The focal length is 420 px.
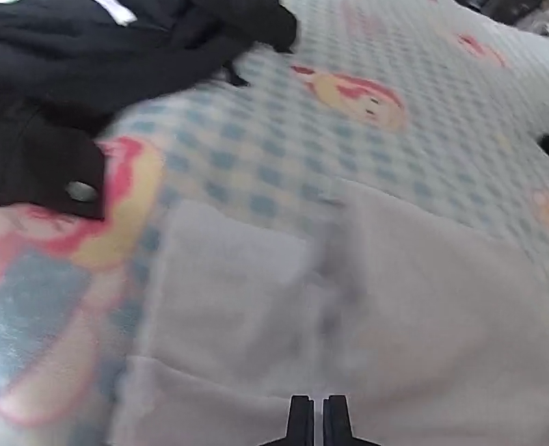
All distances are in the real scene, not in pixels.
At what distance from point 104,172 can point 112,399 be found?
0.13 metres

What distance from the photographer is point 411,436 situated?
0.439 feet

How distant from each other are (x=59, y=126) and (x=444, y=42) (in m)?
0.75

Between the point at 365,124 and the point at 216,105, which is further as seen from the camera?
the point at 365,124

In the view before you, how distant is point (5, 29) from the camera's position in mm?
274

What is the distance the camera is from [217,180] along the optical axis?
25.5 centimetres

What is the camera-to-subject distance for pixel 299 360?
0.510ft

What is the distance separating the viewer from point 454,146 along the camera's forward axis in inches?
16.31

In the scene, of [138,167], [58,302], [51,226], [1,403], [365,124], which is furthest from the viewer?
[365,124]

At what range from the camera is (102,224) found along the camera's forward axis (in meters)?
0.19

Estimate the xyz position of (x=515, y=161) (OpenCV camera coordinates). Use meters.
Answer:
(0.285, -0.086, 0.447)

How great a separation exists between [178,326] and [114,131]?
0.528 ft

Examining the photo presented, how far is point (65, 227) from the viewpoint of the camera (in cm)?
17.0

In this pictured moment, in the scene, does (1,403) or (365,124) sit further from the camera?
(365,124)

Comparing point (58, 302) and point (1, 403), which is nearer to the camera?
point (1, 403)

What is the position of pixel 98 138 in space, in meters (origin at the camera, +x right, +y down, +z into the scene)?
(-0.114, -0.058, 0.255)

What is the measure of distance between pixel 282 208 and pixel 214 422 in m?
0.15

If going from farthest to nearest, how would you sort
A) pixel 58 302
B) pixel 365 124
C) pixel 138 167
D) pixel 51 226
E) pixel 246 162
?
pixel 365 124, pixel 246 162, pixel 138 167, pixel 51 226, pixel 58 302

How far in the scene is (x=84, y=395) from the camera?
0.412ft

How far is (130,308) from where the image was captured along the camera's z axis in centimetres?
15.9

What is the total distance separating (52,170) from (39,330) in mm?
94

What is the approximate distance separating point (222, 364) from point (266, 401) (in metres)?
0.02

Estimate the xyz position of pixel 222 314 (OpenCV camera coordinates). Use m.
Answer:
(-0.021, 0.035, 0.161)
